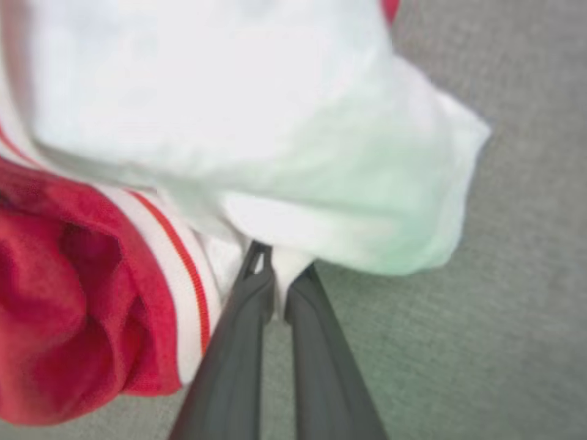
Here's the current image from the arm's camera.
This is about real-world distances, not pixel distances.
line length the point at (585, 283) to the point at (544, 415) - 5 centimetres
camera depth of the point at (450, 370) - 10 centimetres
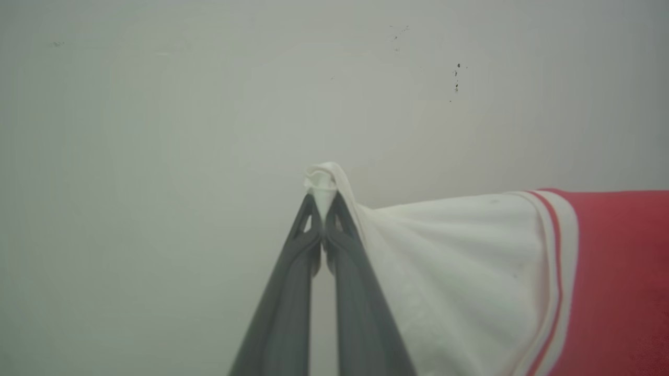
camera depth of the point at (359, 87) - 44 centimetres
